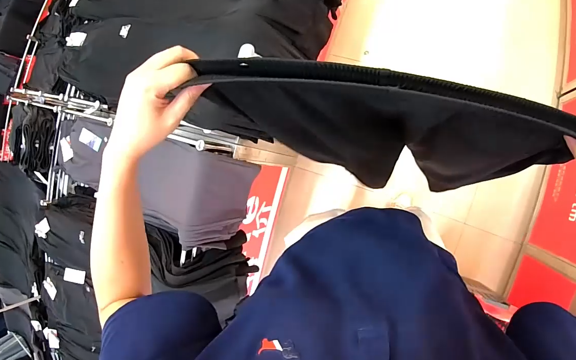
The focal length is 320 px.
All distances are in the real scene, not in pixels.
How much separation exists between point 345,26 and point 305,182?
795 mm

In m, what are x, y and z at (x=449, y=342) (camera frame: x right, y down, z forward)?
(0.142, 0.144, 0.226)

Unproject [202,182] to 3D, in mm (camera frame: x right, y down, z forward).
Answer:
(-194, 3, 701)

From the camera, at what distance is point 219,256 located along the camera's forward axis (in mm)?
873

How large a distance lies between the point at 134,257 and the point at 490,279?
1407 mm

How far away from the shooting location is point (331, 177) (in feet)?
5.064

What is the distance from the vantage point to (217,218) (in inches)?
31.13

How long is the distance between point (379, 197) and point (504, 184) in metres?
0.603

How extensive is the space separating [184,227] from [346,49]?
1154 mm

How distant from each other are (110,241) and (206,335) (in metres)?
0.155

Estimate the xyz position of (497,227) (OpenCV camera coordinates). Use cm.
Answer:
(95.9, 20.2, 120.4)

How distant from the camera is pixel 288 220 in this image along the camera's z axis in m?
1.447

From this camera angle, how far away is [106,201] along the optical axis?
1.013 feet

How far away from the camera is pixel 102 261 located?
1.048ft

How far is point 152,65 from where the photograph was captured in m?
0.280

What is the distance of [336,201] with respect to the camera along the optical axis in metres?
1.515

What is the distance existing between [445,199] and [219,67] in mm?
1229

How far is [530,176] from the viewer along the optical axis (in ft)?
3.766
